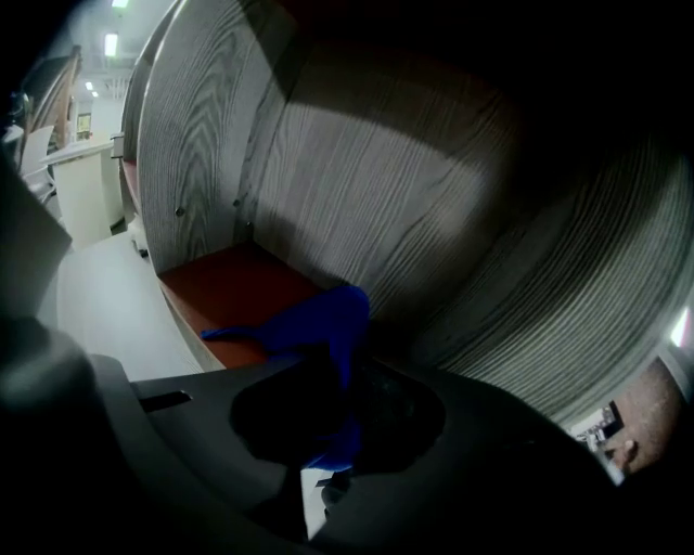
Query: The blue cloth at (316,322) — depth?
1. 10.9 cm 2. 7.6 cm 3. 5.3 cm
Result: 1
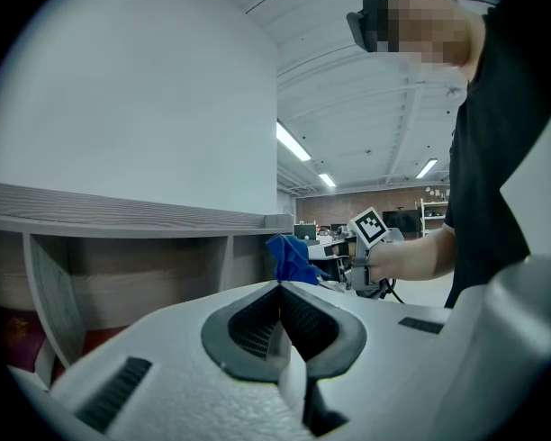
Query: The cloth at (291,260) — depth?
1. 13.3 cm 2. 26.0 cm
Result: 2
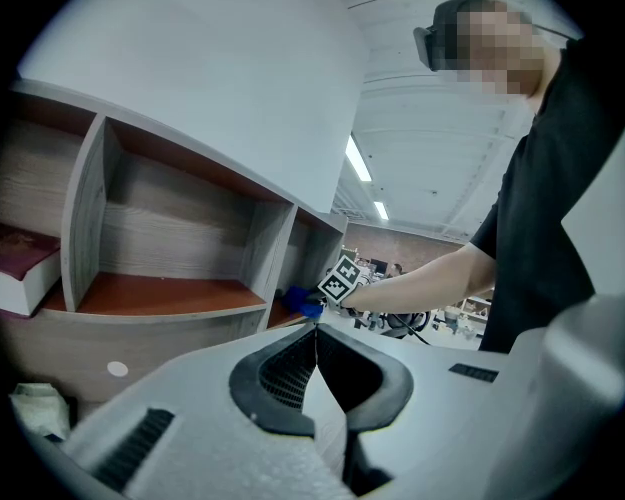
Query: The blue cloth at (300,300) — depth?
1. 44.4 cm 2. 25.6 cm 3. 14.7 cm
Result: 1
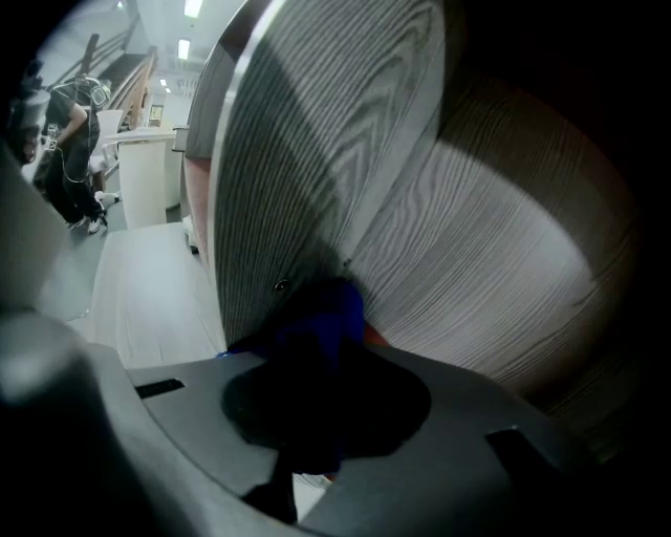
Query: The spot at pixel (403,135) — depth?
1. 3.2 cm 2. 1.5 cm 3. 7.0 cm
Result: 3
